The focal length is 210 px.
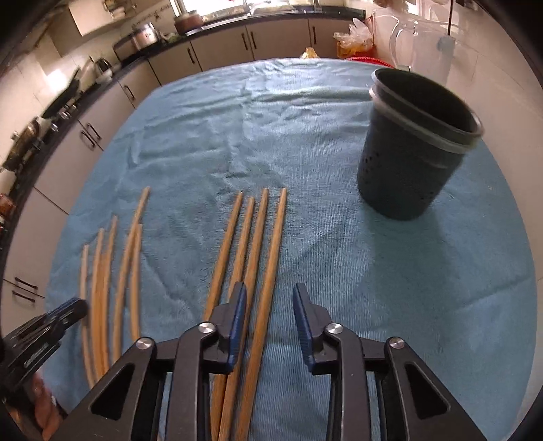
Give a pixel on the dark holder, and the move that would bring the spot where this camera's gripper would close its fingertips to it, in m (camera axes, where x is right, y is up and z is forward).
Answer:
(417, 146), offset (0.082, 0.085, -0.044)

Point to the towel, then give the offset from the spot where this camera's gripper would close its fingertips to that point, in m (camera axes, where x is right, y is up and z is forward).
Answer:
(221, 136), offset (-0.057, 0.156, 0.099)

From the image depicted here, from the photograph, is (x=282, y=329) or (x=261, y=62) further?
(x=261, y=62)

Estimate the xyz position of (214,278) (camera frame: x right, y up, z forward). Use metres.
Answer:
(-0.039, -0.032, 0.150)

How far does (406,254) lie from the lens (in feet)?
0.446

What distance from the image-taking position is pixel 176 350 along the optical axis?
0.063 metres

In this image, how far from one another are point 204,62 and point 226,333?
1.543 m

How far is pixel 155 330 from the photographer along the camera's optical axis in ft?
0.458

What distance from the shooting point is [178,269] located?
0.161m

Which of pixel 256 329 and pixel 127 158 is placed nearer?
pixel 256 329

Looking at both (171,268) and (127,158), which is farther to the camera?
(127,158)

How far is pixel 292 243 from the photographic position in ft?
0.510

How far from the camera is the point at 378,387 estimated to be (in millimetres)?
57

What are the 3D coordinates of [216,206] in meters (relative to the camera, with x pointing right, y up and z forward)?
(-0.046, 0.026, 0.182)

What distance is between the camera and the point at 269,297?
0.139 metres

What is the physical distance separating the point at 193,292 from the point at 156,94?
19.50 inches

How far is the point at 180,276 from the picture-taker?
6.21 inches

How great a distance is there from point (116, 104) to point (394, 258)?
138.3cm

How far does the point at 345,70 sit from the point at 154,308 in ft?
1.535
